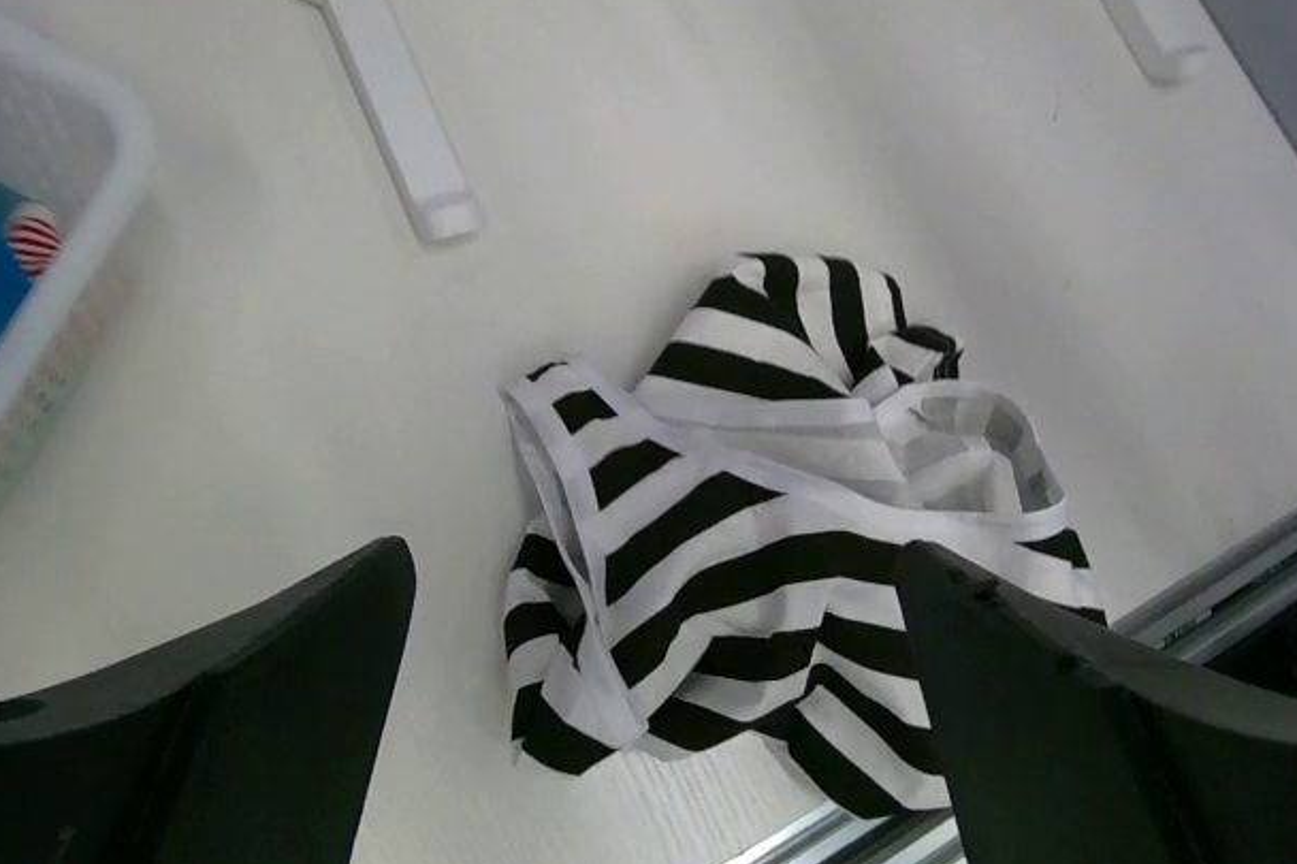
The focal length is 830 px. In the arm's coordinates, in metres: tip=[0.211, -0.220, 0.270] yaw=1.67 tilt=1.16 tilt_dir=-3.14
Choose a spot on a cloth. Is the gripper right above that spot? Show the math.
Cloth: at (700, 594)
Where the gripper would land: (552, 643)
Error right in the picture ≈ 0.061 m
Error up in the picture ≈ 0.022 m
Picture right, in the arm's axes = (cos(yaw), sin(yaw)) = (cos(1.67), sin(1.67)) = (-0.099, 0.995)
Picture up, in the arm's axes = (-sin(yaw), cos(yaw)) = (-0.995, -0.099)
Move = error right × picture right + error up × picture up = 0.061 × (-0.099, 0.995) + 0.022 × (-0.995, -0.099) = (-0.028, 0.059) m
New position = tip + move = (0.211, -0.220) + (-0.028, 0.059) = (0.183, -0.161) m
Distance to move = √((-0.028)² + 0.059²) = 0.065 m
Lined up (within 0.02 m)? 0.065 ≥ 0.02, so no
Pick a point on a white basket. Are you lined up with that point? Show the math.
White basket: at (69, 131)
Where the gripper would land: (552, 643)
Error right in the picture ≈ -0.205 m
Error up in the picture ≈ 0.189 m
Picture right, in the arm's axes = (cos(yaw), sin(yaw)) = (cos(1.67), sin(1.67)) = (-0.099, 0.995)
Picture up, in the arm's axes = (-sin(yaw), cos(yaw)) = (-0.995, -0.099)
Move = error right × picture right + error up × picture up = -0.205 × (-0.099, 0.995) + 0.189 × (-0.995, -0.099) = (-0.168, -0.223) m
New position = tip + move = (0.211, -0.220) + (-0.168, -0.223) = (0.043, -0.443) m
Distance to move = √((-0.168)² + (-0.223)²) = 0.279 m
Lined up (within 0.02 m)? 0.279 ≥ 0.02, so no
